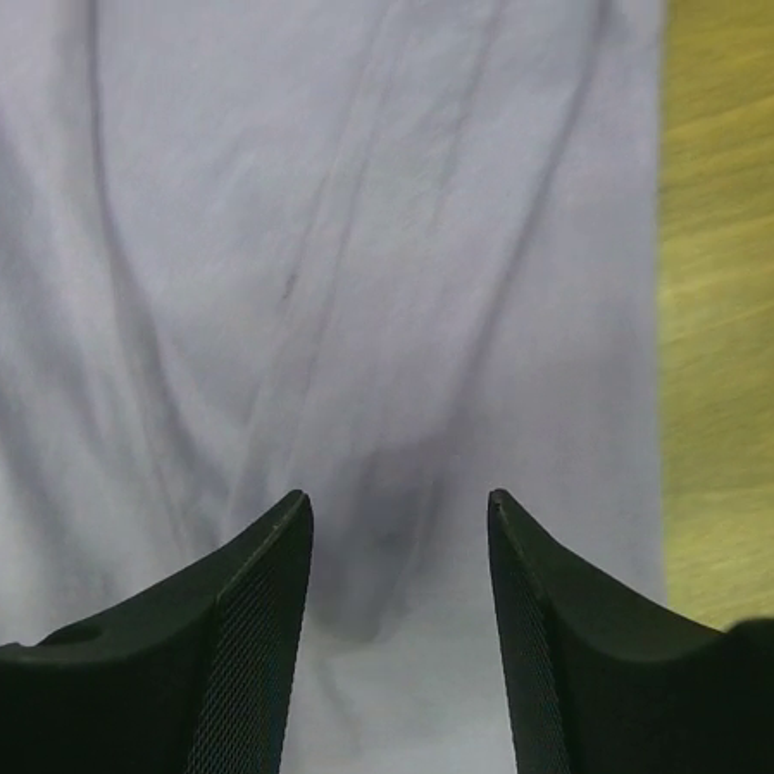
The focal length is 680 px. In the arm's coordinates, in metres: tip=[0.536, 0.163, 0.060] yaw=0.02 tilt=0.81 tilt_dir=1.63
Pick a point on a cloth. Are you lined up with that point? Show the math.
Cloth: at (218, 257)
Going straight down, the gripper lands at: (408, 478)
Error right in the image ≈ -0.051 m
Error up in the image ≈ 0.061 m
Image right, in the arm's axes = (cos(yaw), sin(yaw)) = (cos(0.02), sin(0.02)) = (1.000, 0.020)
Image up, in the arm's axes = (-sin(yaw), cos(yaw)) = (-0.020, 1.000)
Move = error right × image right + error up × image up = -0.051 × (1.000, 0.020) + 0.061 × (-0.020, 1.000) = (-0.052, 0.060) m
New position = tip + move = (0.536, 0.163) + (-0.052, 0.060) = (0.484, 0.223) m
Distance to move = √((-0.052)² + 0.060²) = 0.079 m
Lined up (within 0.02 m)? 0.079 ≥ 0.02, so no
